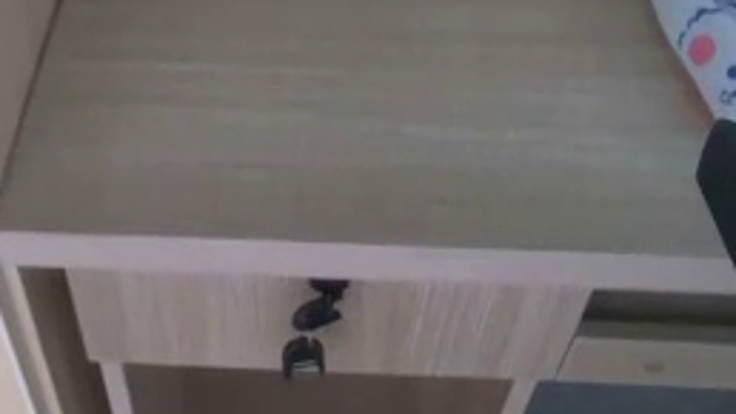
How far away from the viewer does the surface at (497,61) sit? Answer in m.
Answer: 0.542
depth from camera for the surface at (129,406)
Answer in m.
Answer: 0.607
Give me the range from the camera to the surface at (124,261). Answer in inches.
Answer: 17.6
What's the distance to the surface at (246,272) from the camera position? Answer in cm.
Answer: 45.4
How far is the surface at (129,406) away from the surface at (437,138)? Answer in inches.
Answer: 10.9
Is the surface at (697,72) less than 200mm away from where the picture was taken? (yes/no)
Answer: No.
